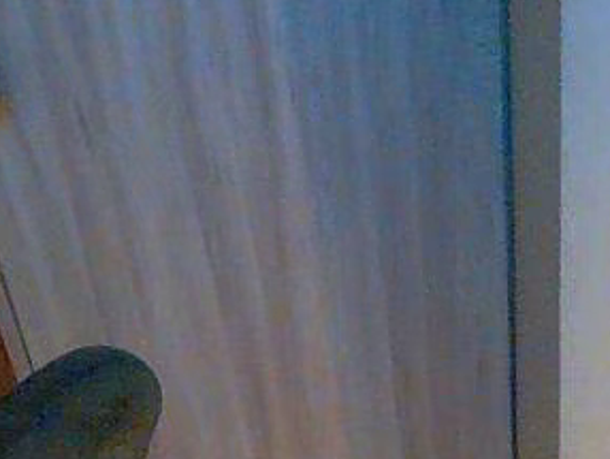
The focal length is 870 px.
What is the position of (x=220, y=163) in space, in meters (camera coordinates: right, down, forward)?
(-0.077, -0.059, 0.819)

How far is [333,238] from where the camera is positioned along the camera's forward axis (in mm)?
843

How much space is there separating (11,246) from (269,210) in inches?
9.76

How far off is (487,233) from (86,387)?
778mm

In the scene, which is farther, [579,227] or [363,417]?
[363,417]

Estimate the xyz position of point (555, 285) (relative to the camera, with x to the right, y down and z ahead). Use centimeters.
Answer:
(20.8, 4.6, 71.2)

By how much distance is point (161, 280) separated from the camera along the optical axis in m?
0.855

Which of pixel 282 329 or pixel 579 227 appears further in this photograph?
pixel 282 329

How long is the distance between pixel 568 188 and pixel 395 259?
22.3 cm

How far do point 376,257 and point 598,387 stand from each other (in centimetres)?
24.4

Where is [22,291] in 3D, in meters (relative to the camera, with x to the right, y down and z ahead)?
(-0.274, 0.062, 0.855)

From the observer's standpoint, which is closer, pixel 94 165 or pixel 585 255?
pixel 585 255

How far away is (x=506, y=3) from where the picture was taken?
763mm

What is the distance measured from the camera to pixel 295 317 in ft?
2.852

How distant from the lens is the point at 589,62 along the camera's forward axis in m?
0.636

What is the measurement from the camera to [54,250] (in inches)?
33.22

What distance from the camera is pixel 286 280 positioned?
0.857 metres

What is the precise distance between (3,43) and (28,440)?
76.4cm

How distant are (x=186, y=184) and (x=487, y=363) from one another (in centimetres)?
35.4

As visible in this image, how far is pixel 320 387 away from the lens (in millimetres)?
894

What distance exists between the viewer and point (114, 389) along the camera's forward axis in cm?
9.3
